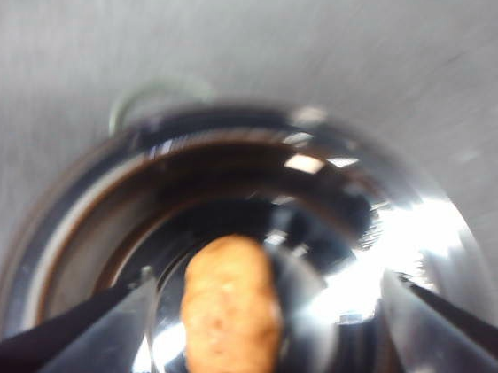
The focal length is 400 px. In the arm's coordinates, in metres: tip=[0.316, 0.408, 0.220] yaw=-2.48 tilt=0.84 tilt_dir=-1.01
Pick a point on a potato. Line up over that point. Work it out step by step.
Potato: pixel (230, 316)
Going straight down, the gripper lands at: (248, 326)
Offset right in the picture ≈ -0.010 m
Offset up in the picture ≈ 0.005 m
Picture right, in the arm's axes = (cos(yaw), sin(yaw)) = (cos(-2.48), sin(-2.48)) = (-0.789, -0.614)
Picture up, in the arm's axes = (-sin(yaw), cos(yaw)) = (0.614, -0.789)
Move = offset right · picture right + offset up · picture up = -0.010 · (-0.789, -0.614) + 0.005 · (0.614, -0.789) = (0.011, 0.002) m
Target = tip + move = (0.316, 0.408) + (0.011, 0.002) = (0.327, 0.410) m
Distance to move = √(0.011² + 0.002²) = 0.011 m
Already lined up (within 0.02 m)? 0.011 < 0.02, so yes
